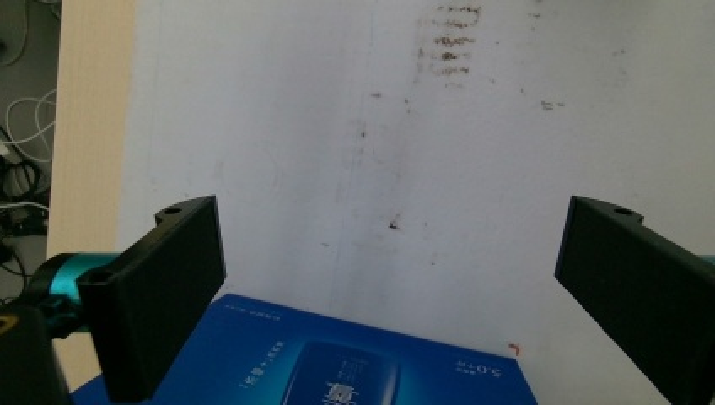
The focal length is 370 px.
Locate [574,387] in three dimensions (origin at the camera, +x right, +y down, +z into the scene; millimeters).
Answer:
(169, 144, 283)

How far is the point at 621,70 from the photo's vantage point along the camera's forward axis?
0.257 m

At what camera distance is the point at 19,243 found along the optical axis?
1.132m

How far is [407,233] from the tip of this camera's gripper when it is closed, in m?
0.180

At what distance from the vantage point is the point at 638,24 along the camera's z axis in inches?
9.97

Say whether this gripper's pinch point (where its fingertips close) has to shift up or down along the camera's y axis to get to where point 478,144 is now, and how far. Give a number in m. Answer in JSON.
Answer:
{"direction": "up", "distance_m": 0.051}

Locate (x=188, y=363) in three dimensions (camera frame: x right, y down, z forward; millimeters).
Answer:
(-100, 95, 215)

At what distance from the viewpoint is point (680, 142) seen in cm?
25.7

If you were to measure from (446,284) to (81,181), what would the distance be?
1.146ft

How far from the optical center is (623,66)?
257 millimetres

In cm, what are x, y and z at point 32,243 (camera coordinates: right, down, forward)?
(-100.6, 12.8, 112.5)

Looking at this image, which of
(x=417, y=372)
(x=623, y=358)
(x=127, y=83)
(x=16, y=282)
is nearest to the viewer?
(x=417, y=372)

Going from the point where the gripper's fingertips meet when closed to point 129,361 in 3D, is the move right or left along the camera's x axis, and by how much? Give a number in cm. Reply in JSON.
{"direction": "left", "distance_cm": 5.0}

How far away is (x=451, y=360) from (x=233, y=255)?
0.195 m

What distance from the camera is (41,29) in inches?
41.78

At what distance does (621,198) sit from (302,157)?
242 mm

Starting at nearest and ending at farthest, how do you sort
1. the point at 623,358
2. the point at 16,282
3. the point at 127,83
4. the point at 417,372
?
the point at 417,372, the point at 623,358, the point at 127,83, the point at 16,282

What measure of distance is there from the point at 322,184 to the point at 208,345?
14.1 cm

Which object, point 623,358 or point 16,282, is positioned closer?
point 623,358

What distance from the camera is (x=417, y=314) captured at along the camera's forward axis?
0.296 metres

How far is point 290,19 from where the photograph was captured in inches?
11.34

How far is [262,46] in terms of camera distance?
0.294m

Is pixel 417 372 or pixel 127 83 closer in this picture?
pixel 417 372

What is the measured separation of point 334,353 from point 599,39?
289 millimetres

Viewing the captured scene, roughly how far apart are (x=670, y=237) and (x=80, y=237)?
50.6cm

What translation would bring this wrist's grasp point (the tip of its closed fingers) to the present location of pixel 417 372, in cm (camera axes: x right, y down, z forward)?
(3.1, 10.7, 13.3)

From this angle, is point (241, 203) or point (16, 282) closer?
point (241, 203)
